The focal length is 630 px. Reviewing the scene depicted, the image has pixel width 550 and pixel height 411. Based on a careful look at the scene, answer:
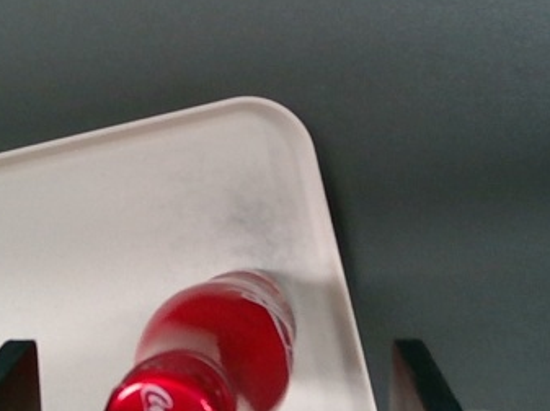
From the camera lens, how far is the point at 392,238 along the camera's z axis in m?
0.322

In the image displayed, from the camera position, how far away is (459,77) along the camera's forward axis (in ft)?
1.069

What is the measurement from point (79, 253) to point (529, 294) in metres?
0.226

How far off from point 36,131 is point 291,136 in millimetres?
136

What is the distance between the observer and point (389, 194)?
323 millimetres

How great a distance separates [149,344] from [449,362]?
0.614ft

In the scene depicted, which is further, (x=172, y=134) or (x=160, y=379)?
(x=172, y=134)

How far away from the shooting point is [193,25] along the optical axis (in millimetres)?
331

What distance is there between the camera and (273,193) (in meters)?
0.323

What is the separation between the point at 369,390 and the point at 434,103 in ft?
0.481

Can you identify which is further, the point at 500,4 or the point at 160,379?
the point at 500,4

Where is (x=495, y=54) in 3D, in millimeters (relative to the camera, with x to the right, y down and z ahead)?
(115, -79, 326)

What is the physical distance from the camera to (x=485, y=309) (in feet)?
1.046

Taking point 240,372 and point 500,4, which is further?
point 500,4

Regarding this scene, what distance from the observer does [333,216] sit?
324 millimetres

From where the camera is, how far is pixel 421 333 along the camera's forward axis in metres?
0.319

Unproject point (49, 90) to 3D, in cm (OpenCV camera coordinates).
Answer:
(-12.2, -6.2, 33.1)
